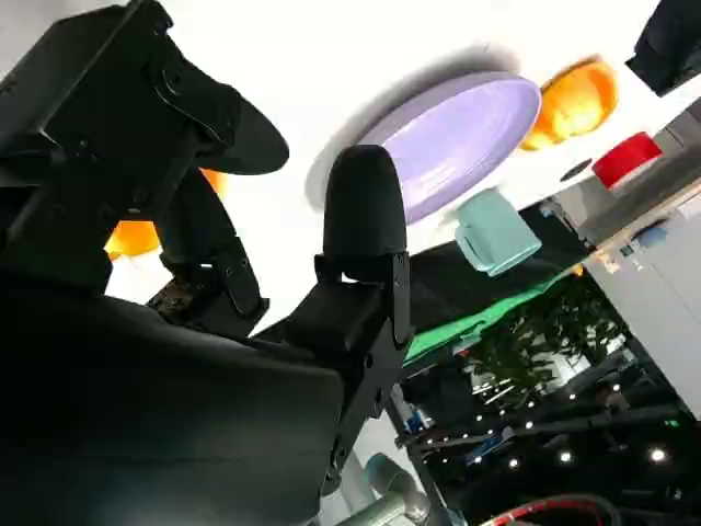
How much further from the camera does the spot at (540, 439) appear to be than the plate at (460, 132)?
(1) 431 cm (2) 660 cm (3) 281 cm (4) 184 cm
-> (1) 431 cm
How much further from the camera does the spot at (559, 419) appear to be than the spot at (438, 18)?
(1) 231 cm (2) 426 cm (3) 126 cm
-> (2) 426 cm
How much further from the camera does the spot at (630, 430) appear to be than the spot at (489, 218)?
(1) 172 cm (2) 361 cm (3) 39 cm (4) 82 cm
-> (2) 361 cm
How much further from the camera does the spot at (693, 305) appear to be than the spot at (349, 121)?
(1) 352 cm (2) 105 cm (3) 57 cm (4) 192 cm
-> (4) 192 cm
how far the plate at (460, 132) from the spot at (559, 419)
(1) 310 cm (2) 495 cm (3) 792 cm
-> (2) 495 cm
